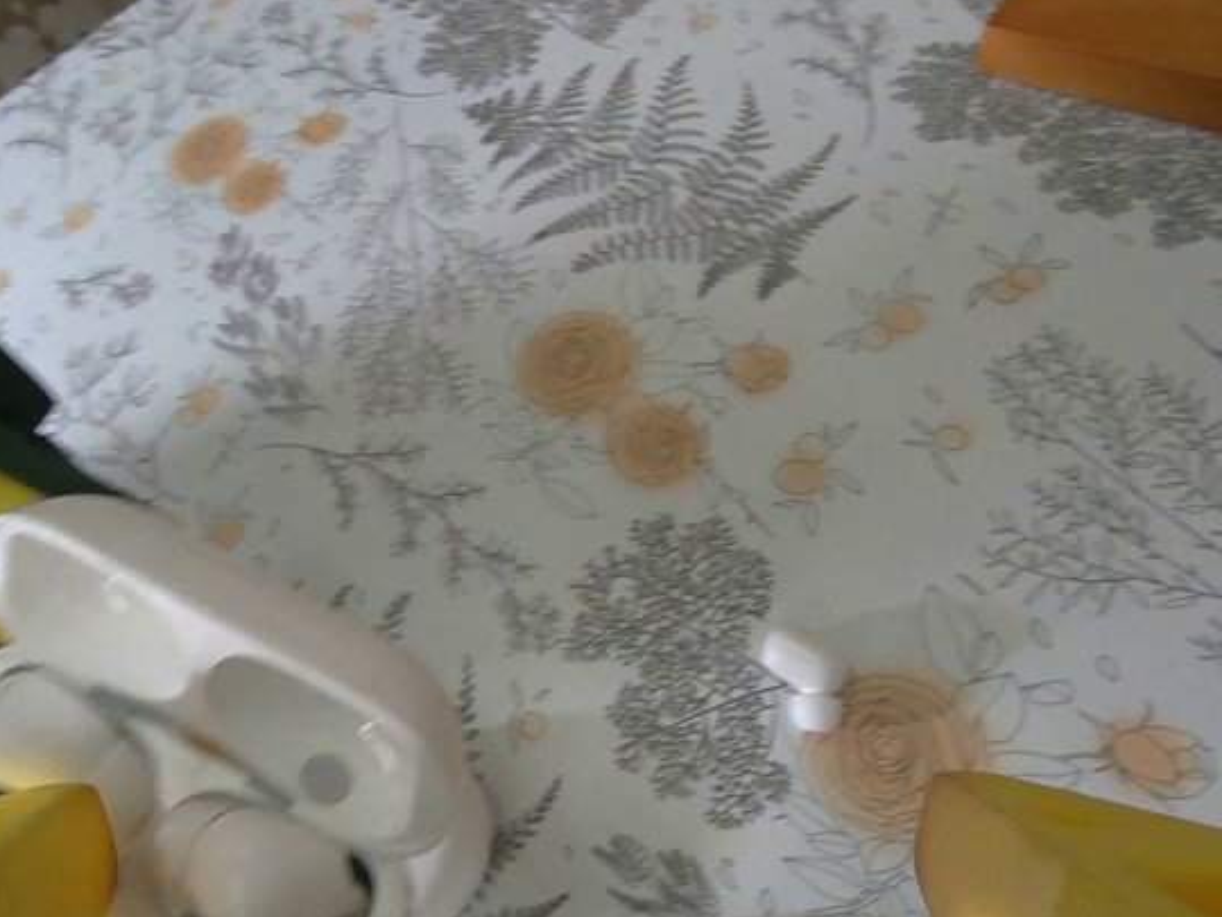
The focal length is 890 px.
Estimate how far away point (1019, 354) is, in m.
0.25
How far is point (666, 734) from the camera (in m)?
0.23
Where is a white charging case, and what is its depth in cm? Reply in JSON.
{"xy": [254, 680], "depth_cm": 8.8}
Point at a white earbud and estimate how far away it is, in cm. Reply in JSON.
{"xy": [259, 884], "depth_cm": 8.5}
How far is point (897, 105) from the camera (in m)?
0.30
